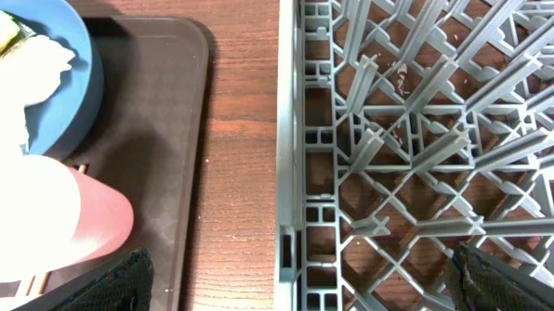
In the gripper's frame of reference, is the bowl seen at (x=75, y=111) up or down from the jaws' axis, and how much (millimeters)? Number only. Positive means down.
-5
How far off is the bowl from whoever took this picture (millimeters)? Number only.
249
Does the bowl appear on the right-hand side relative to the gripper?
No
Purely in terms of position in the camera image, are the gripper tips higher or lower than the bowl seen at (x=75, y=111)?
Lower
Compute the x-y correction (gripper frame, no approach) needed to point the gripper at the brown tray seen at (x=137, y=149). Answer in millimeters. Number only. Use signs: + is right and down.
-150, 37
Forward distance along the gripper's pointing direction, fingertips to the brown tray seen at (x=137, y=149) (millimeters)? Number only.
189
